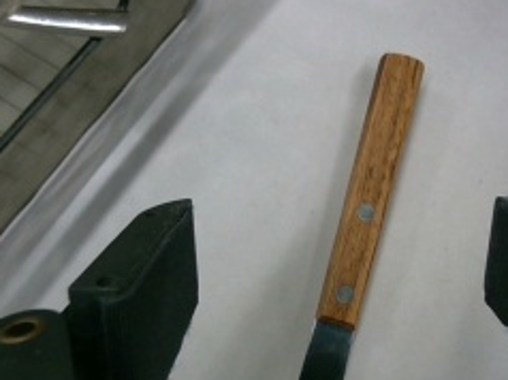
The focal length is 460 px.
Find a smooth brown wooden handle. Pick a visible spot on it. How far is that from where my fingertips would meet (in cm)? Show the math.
Where the fingertips would meet: pixel (344, 227), depth ≈ 11.4 cm
Smooth brown wooden handle: pixel (400, 69), depth ≈ 16.8 cm
Forward = object depth - fingertip depth = 16.8 - 11.4 = 5.4 cm
Right of the fingertips ≈ 2.5 cm
Down from the fingertips ≈ -5.4 cm
Straight-line distance = √(forward² + right² + down²) = √(5.4² + 2.5² + (-5.4)²) = 8.0 cm
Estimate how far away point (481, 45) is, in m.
0.187
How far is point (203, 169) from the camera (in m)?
0.166
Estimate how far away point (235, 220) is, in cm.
16.1
